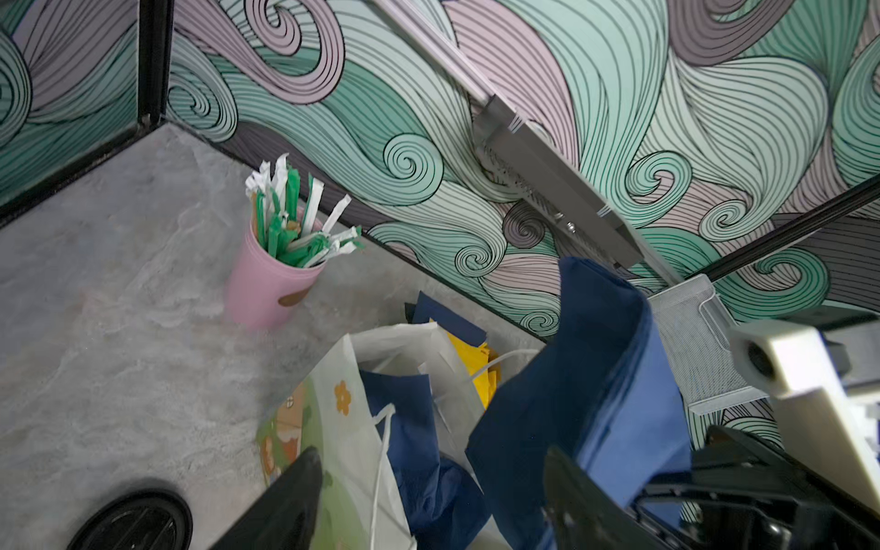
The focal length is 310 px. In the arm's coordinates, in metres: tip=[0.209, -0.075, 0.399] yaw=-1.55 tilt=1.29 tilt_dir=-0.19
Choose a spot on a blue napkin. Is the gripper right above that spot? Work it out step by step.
Blue napkin: pixel (600, 402)
Spot straight below the gripper: below the picture
Gap right in the picture ≈ 0.081 m
Gap up in the picture ≈ 0.030 m
Picture right, in the arm's axes = (cos(yaw), sin(yaw)) = (cos(-1.55), sin(-1.55)) = (0.021, -1.000)
Picture up, in the arm's axes = (-sin(yaw), cos(yaw)) = (1.000, 0.021)
Move = gap right * picture right + gap up * picture up = 0.081 * (0.021, -1.000) + 0.030 * (1.000, 0.021) = (0.032, -0.080) m
Goal = tip + move = (0.209, -0.075) + (0.032, -0.080) = (0.241, -0.155) m
Distance to move = sqrt(0.032^2 + (-0.080)^2) = 0.086 m
Lined up (within 0.02 m)? 0.086 >= 0.02, so no
